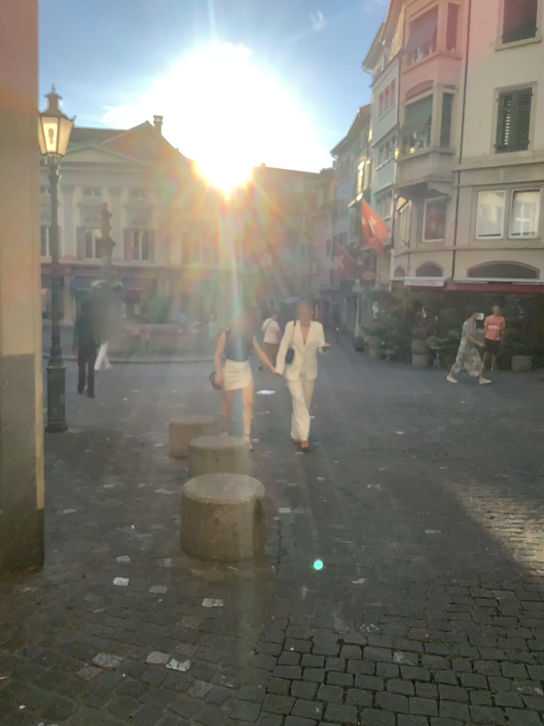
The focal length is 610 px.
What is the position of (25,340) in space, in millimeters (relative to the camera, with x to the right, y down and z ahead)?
(-1181, -71, 2930)

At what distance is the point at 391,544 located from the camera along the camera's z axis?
12.1 feet

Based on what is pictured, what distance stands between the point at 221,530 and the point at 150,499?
1163 mm

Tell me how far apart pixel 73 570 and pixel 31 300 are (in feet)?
4.51

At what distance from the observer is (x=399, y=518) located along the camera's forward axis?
13.7 feet

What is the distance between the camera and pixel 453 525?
4066 millimetres

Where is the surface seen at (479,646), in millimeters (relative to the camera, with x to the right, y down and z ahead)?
(875, 1226, 2562)

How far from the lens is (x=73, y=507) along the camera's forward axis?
4.07m

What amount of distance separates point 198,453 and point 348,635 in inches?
95.1

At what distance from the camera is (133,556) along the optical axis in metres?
3.33

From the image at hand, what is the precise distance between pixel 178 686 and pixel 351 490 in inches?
112

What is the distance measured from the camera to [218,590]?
3002 millimetres

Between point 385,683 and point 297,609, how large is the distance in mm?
644

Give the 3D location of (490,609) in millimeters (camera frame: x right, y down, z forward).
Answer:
(1038, 1205, 2883)

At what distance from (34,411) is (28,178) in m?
1.12

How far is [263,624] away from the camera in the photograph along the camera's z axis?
2.70 metres

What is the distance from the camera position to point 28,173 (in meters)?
2.89

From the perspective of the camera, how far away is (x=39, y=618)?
103 inches
